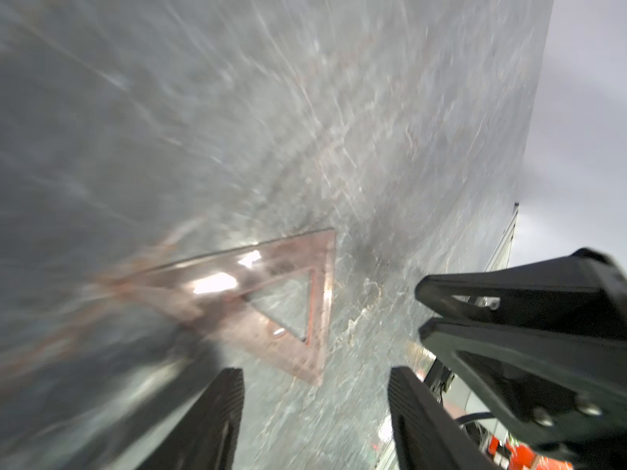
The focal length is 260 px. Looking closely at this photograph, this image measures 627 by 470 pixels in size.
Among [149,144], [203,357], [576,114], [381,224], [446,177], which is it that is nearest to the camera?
[149,144]

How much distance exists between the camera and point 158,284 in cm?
7.7

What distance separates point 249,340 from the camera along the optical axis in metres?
0.106

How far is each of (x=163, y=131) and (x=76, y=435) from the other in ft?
0.263

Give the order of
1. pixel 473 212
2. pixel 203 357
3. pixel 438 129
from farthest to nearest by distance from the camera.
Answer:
pixel 473 212
pixel 438 129
pixel 203 357

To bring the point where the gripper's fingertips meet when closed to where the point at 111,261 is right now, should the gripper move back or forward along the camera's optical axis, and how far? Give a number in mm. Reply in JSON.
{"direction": "back", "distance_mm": 29}

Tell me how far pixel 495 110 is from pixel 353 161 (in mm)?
228

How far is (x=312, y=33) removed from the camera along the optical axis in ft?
0.304

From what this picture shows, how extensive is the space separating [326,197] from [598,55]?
18.48 inches

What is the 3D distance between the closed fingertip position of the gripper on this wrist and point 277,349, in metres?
0.028

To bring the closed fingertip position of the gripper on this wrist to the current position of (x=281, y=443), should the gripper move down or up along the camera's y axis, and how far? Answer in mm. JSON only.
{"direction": "down", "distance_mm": 53}

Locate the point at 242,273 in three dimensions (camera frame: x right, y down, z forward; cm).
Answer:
(-2.6, 1.3, 9.6)

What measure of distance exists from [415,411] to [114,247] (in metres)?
0.091

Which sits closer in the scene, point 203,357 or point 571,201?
point 203,357

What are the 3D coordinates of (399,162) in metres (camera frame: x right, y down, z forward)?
(0.051, -0.040, 0.157)

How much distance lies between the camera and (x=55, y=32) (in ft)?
0.168

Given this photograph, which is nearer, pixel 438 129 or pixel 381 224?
pixel 381 224

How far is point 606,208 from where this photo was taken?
0.428 metres

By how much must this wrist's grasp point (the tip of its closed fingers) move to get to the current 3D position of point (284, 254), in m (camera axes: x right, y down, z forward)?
(-0.011, -0.042, 0.013)

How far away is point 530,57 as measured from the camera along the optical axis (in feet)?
1.023

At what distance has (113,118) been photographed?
0.199 ft

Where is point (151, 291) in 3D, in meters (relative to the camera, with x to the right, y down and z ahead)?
(-0.047, 0.015, 0.076)

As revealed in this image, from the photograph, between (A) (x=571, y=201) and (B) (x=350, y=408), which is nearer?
(B) (x=350, y=408)

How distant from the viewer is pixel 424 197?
19.3 centimetres

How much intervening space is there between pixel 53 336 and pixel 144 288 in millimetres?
20

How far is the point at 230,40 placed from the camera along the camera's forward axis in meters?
0.074
